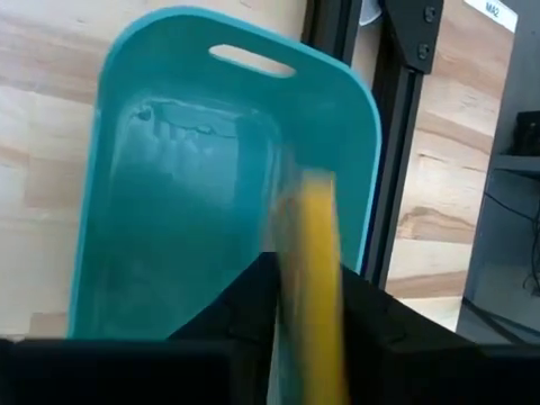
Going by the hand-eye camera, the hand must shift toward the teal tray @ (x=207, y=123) up.
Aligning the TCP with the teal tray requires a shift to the left.
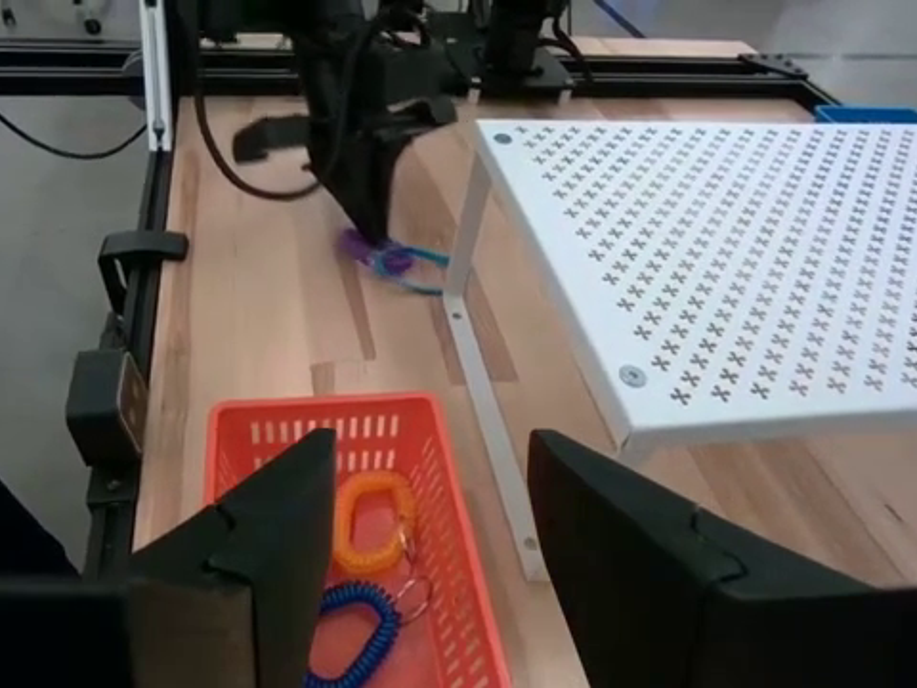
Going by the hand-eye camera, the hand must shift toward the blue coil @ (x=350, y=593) down.
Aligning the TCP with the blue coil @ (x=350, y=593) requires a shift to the left.
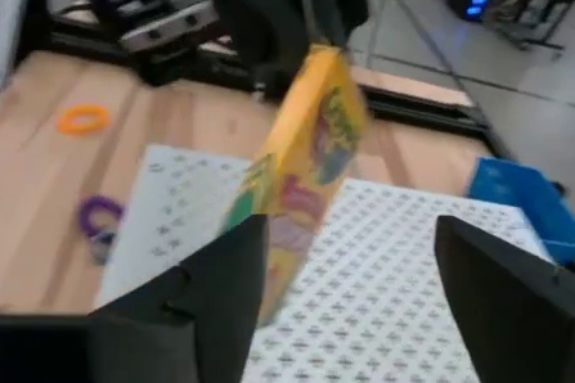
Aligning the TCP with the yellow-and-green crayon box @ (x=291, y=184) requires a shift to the left.
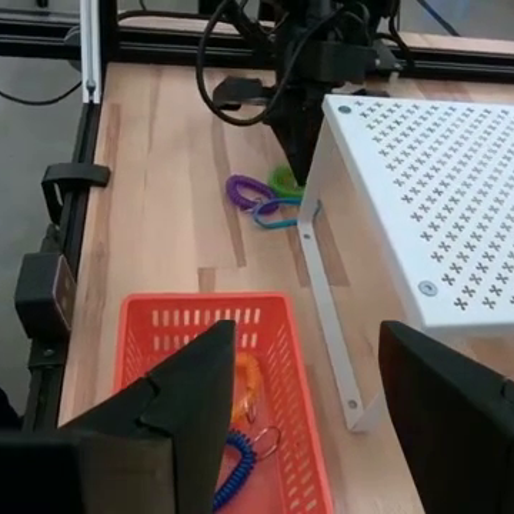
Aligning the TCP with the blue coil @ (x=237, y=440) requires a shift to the left.
